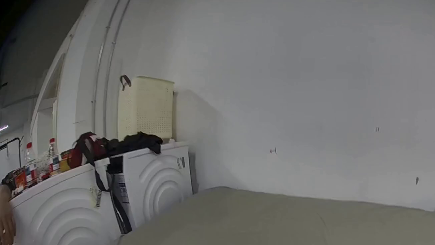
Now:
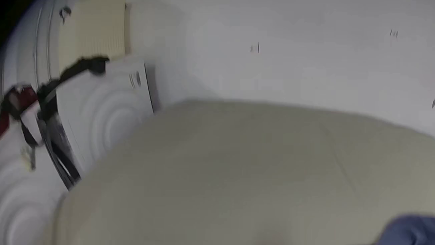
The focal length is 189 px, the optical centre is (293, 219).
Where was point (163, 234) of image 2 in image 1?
out of view
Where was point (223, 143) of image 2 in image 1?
[250, 227]
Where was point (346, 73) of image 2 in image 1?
[342, 168]
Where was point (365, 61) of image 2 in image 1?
[356, 156]
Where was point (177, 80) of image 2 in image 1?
[213, 168]
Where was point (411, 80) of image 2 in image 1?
[395, 164]
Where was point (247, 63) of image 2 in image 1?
[267, 162]
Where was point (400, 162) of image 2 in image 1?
[378, 236]
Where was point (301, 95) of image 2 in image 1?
[309, 188]
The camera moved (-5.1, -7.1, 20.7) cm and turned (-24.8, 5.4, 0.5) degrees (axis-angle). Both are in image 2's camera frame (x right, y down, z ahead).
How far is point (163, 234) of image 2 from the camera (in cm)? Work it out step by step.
Match in image 1: out of view, so can't triangulate
Depth ≈ 26.9 cm
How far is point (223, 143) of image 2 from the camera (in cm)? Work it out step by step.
Match in image 1: (250, 227)
Lens distortion: too large to triangulate
Depth ≈ 46.6 cm
